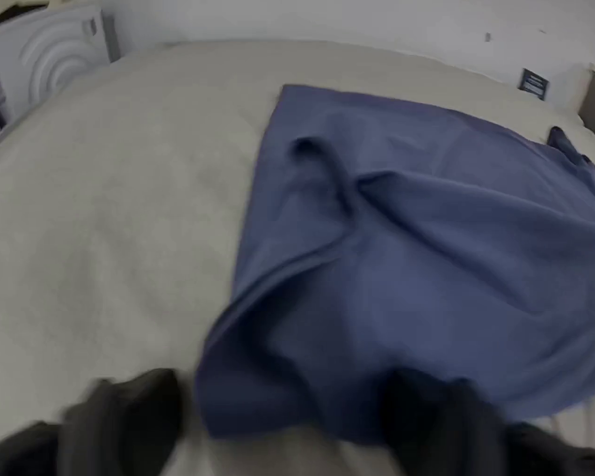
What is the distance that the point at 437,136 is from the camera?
27.8cm

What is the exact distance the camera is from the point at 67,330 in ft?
0.30

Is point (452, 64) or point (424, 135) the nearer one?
point (424, 135)

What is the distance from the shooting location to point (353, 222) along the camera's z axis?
17.7 centimetres

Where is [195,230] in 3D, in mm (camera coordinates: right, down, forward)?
(-54, -4, 134)

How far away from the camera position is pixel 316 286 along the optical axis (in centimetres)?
14.7

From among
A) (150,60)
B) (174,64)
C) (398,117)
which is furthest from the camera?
(150,60)

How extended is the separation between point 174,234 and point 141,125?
6.76 inches

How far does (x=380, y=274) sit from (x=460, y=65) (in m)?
1.15

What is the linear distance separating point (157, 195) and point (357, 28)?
104.2 centimetres

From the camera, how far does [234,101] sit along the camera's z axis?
250 millimetres

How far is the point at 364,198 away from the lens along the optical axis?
7.53 inches

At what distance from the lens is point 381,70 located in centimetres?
40.1

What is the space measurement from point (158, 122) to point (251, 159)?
5.11 inches

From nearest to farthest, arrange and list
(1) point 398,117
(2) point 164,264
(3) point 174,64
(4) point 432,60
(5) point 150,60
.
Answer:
(2) point 164,264
(1) point 398,117
(3) point 174,64
(5) point 150,60
(4) point 432,60

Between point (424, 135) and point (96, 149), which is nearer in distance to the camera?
point (96, 149)

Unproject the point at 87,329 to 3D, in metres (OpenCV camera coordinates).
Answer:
(-0.099, 0.042, 0.094)

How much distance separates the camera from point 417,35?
0.76 metres

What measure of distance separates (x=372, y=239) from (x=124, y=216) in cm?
15.9

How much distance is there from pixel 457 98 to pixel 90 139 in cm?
50.1

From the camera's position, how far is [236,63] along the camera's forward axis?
38.7 centimetres

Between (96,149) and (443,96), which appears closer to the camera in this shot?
(96,149)

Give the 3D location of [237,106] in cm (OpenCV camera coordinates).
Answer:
(-5.8, -13.2, 24.0)
